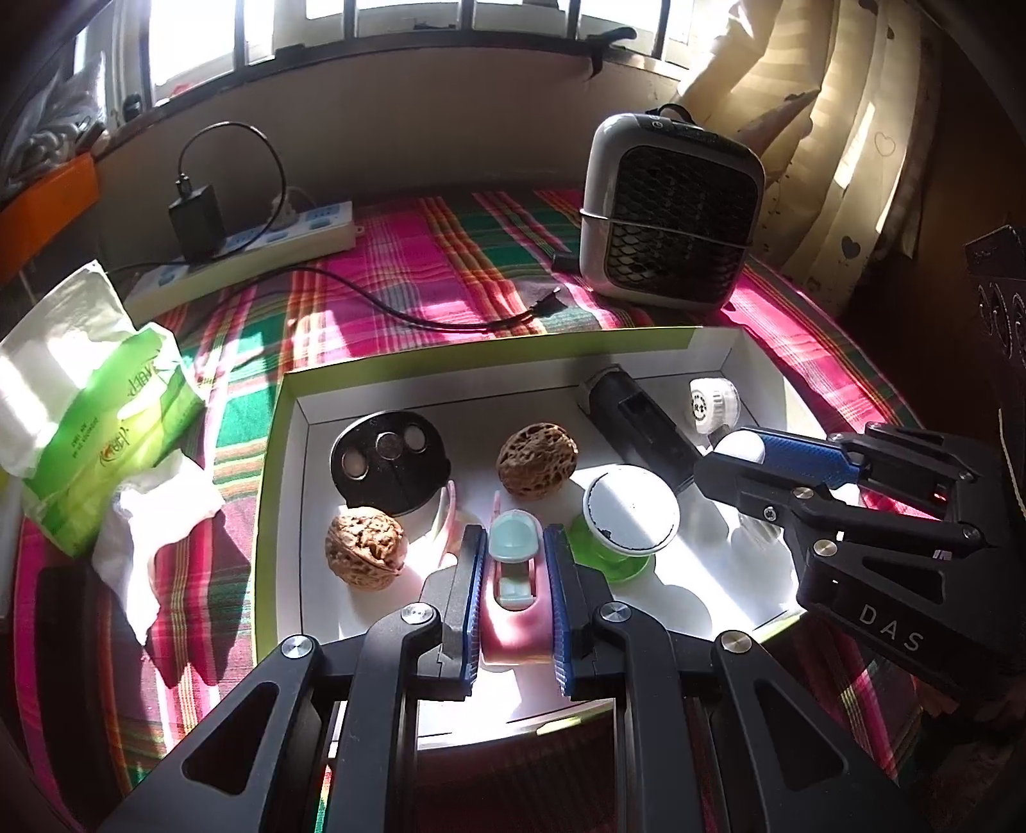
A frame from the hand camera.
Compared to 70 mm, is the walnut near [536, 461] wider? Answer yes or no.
no
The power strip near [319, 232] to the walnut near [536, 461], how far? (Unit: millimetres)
283 mm
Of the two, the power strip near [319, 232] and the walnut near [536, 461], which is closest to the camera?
the walnut
